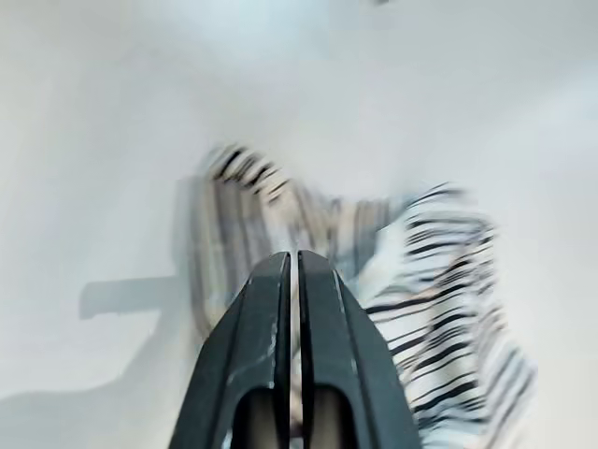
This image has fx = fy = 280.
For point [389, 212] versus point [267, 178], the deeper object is point [389, 212].
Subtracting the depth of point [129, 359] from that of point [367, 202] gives 0.06 metres.
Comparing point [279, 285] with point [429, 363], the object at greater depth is point [429, 363].
